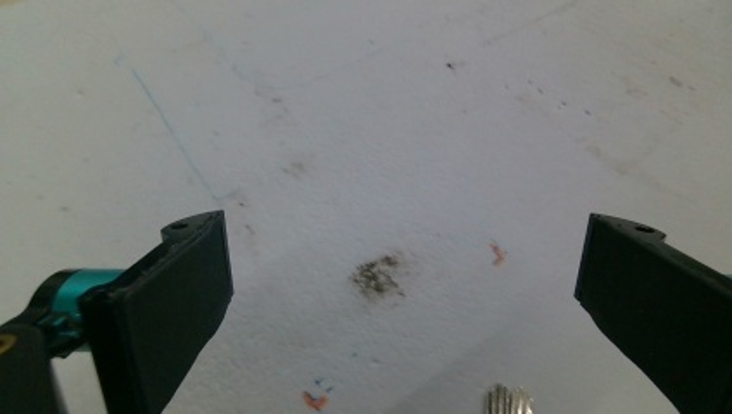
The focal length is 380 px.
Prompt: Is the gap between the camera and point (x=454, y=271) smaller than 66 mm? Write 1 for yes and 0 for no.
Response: 0

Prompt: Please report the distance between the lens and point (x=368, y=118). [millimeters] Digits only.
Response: 219

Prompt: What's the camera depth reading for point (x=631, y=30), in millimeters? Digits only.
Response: 277

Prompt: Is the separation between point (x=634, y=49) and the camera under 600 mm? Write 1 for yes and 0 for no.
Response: 1

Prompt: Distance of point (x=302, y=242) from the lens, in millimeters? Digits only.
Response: 172

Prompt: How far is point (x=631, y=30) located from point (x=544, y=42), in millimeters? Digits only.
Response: 73

